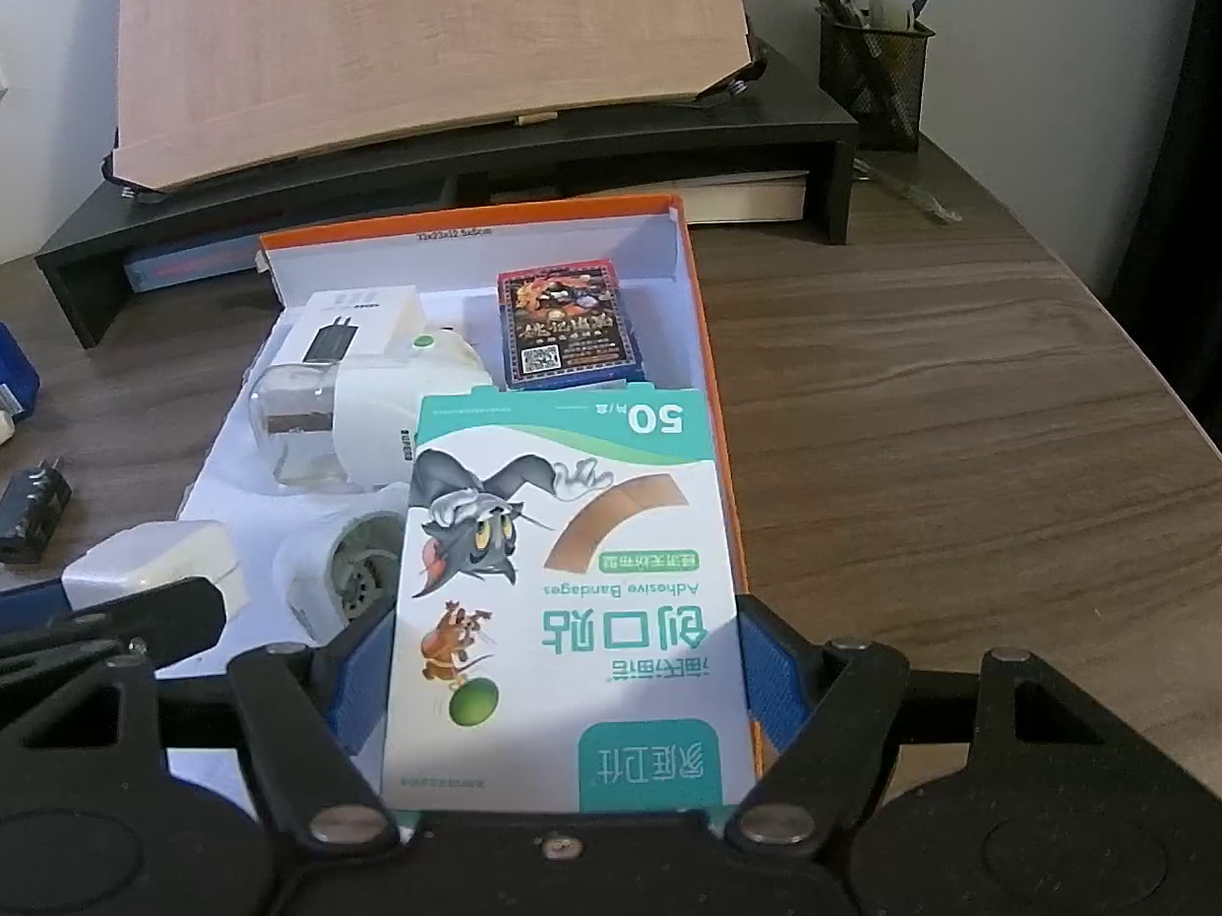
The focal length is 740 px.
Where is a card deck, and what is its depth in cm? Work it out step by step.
Pixel: (570, 330)
Edges: (503, 333), (626, 319)
Size in pixels = sqrt((626 - 503)^2 + (333 - 319)^2) = 124 px
Real size: about 5.5 cm
Distance from the camera = focal length * real size / size in pixels = 740 * 5.5 / 124 = 32.8 cm
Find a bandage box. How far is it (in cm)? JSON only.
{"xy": [573, 613], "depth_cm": 13.0}
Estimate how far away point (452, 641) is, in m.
0.127
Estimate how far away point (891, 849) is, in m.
0.051
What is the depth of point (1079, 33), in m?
0.476
